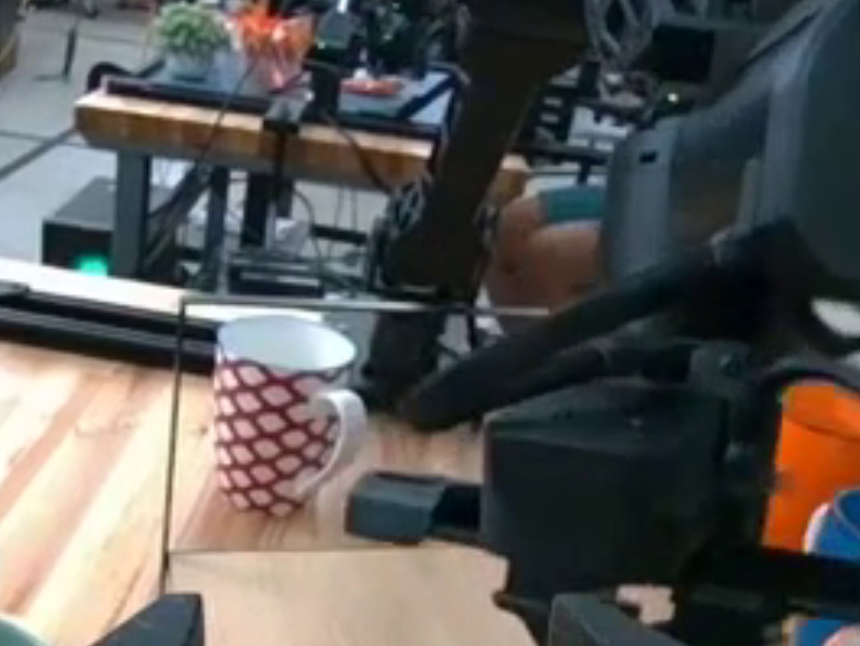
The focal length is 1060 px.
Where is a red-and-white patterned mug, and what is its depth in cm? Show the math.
Position in the image: (293, 417)
Endpoints: (290, 316), (290, 511)
Size in pixels = 511 - 316 = 195 px
Real size: about 12.2 cm
Depth = focal length * real size / size in pixels = 1060 * 12.2 / 195 = 66.3 cm
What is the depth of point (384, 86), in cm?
193.1
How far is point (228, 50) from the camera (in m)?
2.005
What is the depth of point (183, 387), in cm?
81.7
